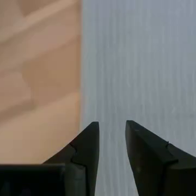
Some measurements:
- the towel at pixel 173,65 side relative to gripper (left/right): right
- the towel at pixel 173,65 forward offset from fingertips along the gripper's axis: 9.0 centimeters
